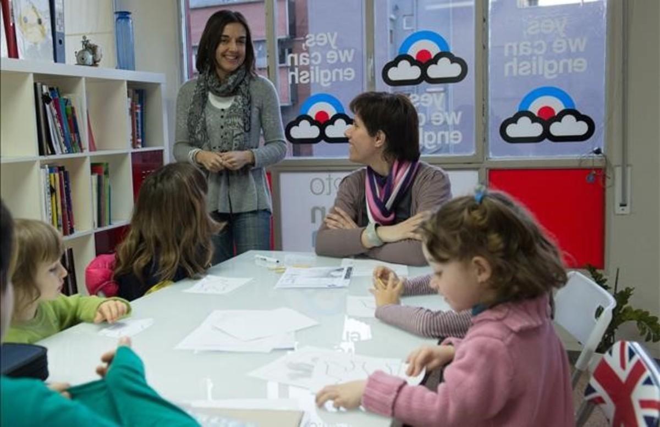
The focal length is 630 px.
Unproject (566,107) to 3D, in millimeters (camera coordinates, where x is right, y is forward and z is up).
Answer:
(1266, 3379, 567)

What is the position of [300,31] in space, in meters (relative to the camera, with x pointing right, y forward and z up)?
(-0.17, 3.74, 1.08)

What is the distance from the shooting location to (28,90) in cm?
72

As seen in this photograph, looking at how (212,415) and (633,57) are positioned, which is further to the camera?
(633,57)

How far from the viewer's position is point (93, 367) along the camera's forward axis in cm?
127

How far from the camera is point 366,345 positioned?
1423 mm

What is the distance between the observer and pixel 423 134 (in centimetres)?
364

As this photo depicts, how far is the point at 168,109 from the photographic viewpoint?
396 cm

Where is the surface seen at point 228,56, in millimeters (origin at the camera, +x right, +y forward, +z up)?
(-451, 2807, 696)

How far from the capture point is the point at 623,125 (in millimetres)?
3246

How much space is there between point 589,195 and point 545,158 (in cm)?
30

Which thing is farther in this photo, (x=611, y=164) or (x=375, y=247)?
(x=611, y=164)

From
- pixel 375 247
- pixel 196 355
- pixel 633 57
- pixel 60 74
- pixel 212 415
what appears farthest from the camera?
pixel 633 57

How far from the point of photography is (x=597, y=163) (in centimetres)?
334

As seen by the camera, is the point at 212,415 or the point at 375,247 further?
the point at 375,247

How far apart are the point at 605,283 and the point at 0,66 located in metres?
3.22

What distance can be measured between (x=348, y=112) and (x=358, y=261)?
1622 millimetres

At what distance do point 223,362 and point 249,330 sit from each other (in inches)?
7.8

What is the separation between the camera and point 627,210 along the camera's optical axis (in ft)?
10.8

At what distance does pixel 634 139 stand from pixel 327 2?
185cm

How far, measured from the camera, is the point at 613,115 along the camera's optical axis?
129 inches

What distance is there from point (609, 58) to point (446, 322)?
93.8 inches

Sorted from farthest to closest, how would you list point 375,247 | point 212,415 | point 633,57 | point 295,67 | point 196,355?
point 295,67 > point 633,57 > point 375,247 > point 196,355 > point 212,415
